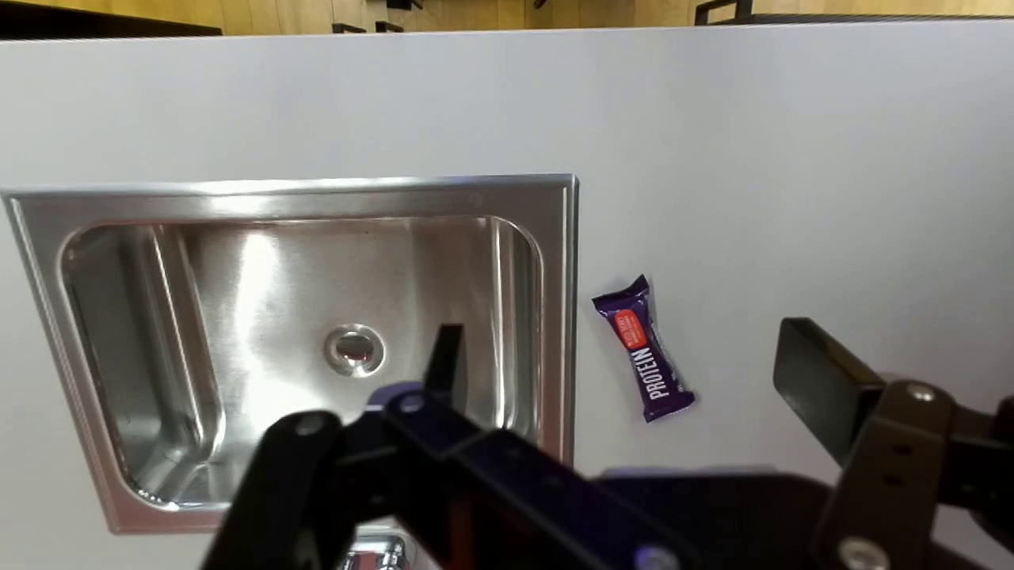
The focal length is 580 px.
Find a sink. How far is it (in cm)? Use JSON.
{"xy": [558, 317], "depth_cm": 52.7}
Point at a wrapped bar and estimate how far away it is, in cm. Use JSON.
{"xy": [644, 349], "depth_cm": 51.1}
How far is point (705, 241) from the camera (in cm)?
50.4
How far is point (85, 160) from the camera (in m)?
0.484
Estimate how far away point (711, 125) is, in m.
0.472
